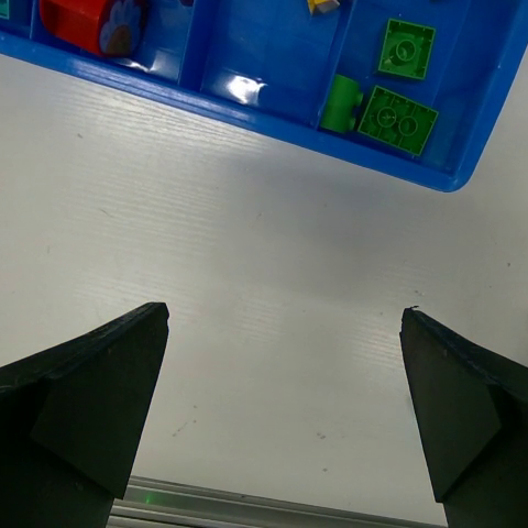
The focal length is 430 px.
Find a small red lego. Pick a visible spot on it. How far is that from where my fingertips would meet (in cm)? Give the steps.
Where the fingertips would meet: pixel (281, 316), depth ≈ 14.9 cm
Small red lego: pixel (105, 28), depth ≈ 23.5 cm
Forward = object depth - fingertip depth = 23.5 - 14.9 = 8.6 cm
Right of the fingertips ≈ -10.1 cm
Down from the fingertips ≈ -14.8 cm
Distance = sqrt(forward^2 + right^2 + down^2) = sqrt(8.6^2 + (-10.1)^2 + (-14.8)^2) = 19.9 cm
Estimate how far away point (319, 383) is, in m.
0.379
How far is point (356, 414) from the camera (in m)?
0.391
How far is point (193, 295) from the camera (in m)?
0.349
